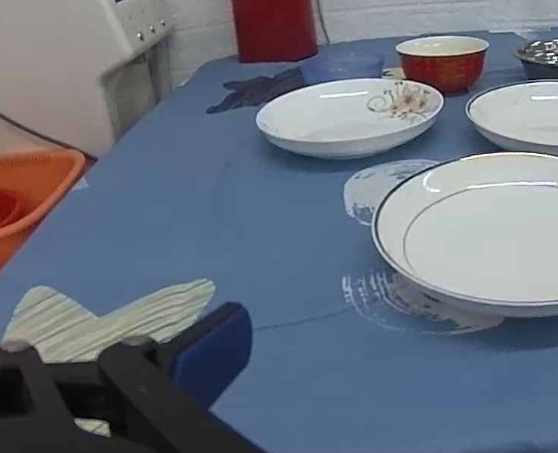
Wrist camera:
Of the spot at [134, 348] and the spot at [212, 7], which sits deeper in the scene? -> The spot at [212, 7]
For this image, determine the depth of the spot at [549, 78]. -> Approx. 0.543 m
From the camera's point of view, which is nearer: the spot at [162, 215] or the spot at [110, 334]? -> The spot at [110, 334]
